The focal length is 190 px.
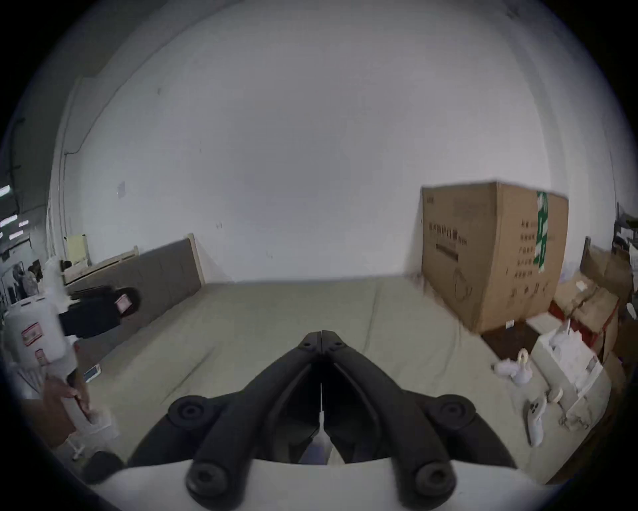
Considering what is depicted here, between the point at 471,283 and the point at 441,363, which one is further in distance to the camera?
the point at 471,283

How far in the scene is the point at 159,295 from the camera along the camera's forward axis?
32.47 inches

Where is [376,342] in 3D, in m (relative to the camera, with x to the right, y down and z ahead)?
(0.186, 0.280, 0.553)

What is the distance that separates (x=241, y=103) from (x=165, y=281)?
120.4 cm

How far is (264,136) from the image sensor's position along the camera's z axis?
0.937 m

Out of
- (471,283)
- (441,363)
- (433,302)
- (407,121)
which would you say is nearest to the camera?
(441,363)

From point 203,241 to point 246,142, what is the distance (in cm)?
73.2

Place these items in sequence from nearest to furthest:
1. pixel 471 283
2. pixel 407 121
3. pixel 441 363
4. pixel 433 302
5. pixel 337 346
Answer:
pixel 337 346, pixel 441 363, pixel 471 283, pixel 433 302, pixel 407 121

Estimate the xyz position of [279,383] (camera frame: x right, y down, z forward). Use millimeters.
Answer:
(-15, 50, 62)

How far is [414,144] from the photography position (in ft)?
2.756

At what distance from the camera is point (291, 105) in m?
0.860

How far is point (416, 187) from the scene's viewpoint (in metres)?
0.918

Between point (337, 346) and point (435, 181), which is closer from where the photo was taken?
point (337, 346)

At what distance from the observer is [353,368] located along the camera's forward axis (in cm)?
7.1

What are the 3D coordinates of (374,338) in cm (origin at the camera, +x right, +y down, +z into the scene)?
(18.5, 27.4, 57.5)

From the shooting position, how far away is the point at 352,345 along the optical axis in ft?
1.835

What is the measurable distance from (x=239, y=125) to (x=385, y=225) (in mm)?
1083

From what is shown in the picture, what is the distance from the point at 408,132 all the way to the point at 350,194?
1.634 feet

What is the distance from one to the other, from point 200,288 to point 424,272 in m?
1.502

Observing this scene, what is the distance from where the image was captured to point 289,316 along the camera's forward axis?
0.762m

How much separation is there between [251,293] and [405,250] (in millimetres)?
926

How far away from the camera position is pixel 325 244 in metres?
1.082

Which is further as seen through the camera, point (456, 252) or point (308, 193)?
point (308, 193)
